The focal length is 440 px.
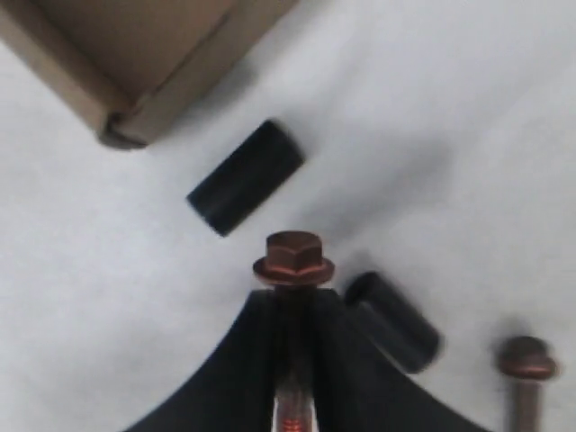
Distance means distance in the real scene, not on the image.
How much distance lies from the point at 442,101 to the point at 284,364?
117 millimetres

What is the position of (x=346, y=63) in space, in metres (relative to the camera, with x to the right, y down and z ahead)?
(0.021, -0.049, 0.162)

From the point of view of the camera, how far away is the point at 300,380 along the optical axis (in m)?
0.102

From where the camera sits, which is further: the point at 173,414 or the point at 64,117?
the point at 64,117

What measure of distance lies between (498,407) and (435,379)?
0.031 m

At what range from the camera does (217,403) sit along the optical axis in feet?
0.221

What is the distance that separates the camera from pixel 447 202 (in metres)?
0.174

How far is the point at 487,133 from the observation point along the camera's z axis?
6.88 inches

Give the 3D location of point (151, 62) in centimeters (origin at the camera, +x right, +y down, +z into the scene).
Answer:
(-4.6, -4.5, 15.1)

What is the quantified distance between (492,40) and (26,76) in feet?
0.545

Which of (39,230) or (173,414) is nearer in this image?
(173,414)

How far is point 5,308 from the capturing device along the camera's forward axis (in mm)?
150

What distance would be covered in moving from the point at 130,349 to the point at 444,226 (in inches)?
4.94

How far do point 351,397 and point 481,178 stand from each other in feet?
0.432

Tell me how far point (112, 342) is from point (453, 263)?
0.131 metres

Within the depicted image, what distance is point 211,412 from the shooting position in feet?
0.213

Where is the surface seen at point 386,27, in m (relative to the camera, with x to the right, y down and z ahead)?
(0.036, -0.062, 0.163)

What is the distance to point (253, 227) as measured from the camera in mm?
162

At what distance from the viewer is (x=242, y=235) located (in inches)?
6.37

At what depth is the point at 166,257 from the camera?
0.158 meters
